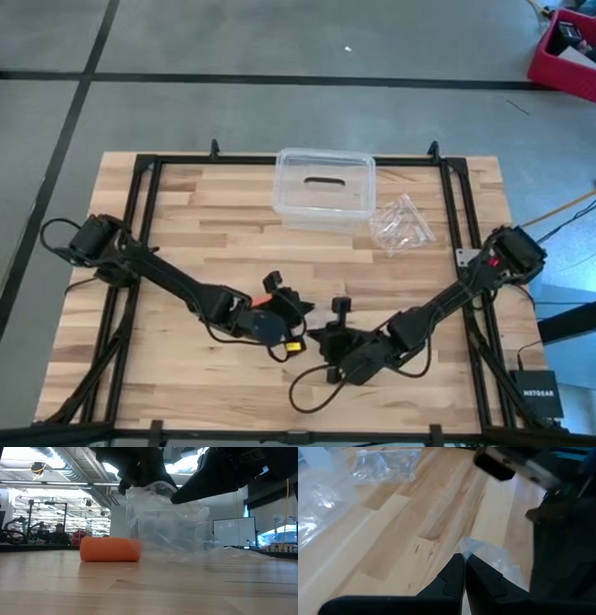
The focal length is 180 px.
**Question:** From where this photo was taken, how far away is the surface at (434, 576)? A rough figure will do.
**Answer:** About 23 cm

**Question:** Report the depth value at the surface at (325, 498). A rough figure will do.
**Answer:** About 33 cm

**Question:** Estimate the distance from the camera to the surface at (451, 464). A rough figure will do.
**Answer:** About 41 cm

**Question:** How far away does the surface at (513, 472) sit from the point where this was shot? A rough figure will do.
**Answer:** About 14 cm

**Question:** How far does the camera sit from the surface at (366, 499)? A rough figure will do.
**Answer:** About 33 cm

